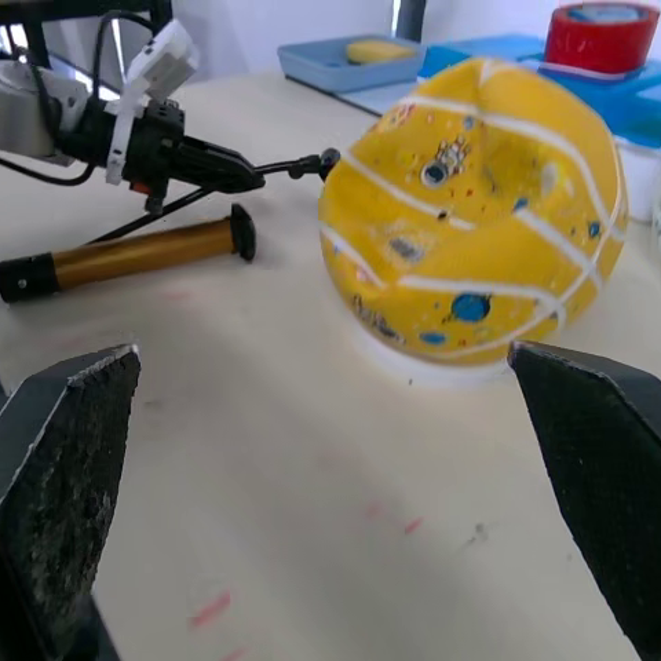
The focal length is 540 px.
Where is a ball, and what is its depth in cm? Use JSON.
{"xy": [474, 207], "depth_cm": 30.8}
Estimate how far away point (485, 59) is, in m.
0.301
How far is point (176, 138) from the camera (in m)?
0.393
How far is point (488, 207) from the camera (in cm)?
30.0
